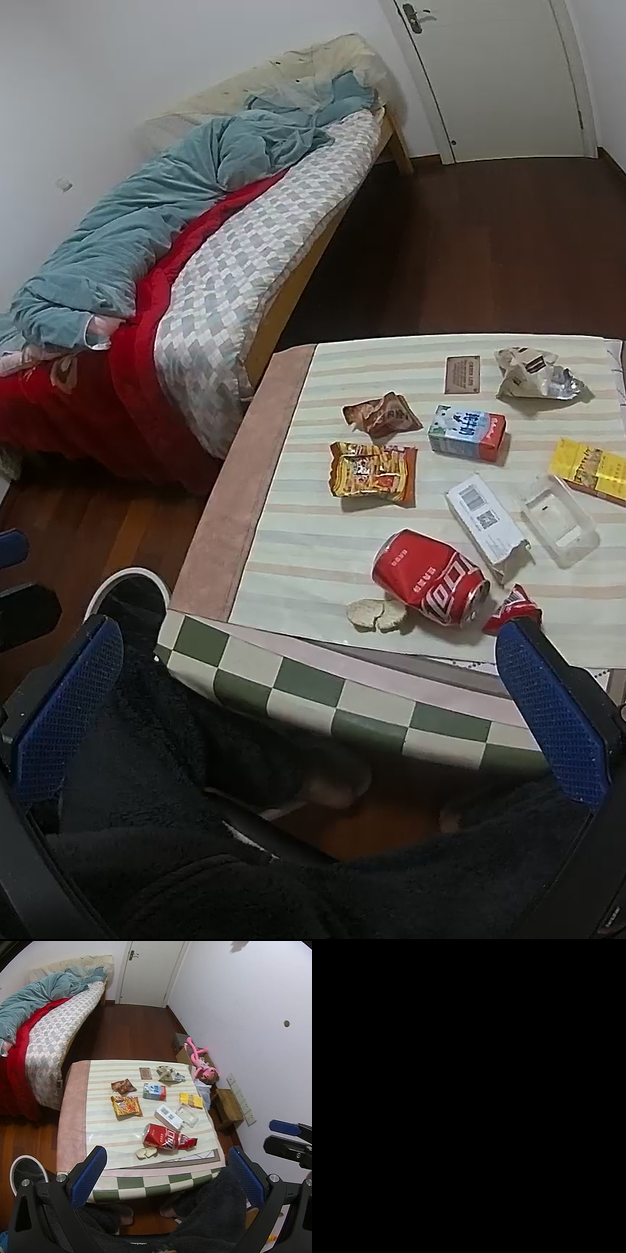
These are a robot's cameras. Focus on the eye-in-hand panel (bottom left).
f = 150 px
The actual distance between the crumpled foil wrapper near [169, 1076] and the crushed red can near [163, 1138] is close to 28.1cm.
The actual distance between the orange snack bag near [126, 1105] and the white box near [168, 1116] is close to 15.4cm.
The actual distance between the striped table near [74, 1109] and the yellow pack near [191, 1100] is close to 46.1cm.
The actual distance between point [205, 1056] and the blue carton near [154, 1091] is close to 99.4cm.
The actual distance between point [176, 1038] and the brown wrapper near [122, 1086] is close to 129.4cm.
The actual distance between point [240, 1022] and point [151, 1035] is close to 106.2cm.
